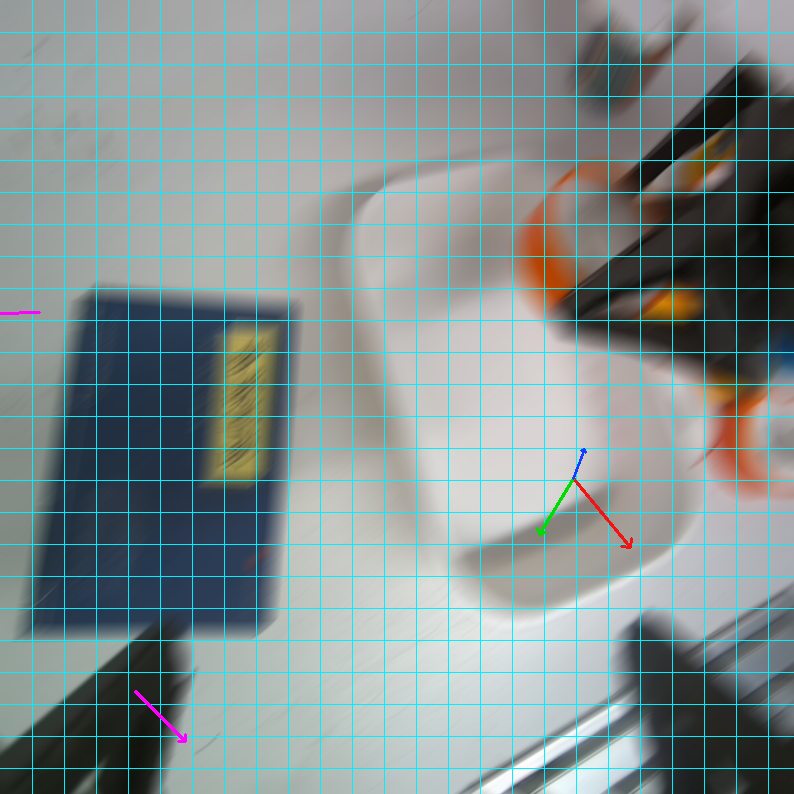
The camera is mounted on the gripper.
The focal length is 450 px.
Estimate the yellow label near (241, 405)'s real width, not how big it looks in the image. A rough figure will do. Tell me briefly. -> About 0.03 m across.
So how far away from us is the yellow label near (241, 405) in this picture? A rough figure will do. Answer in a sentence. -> It's roughly 0.28 m from the lens.
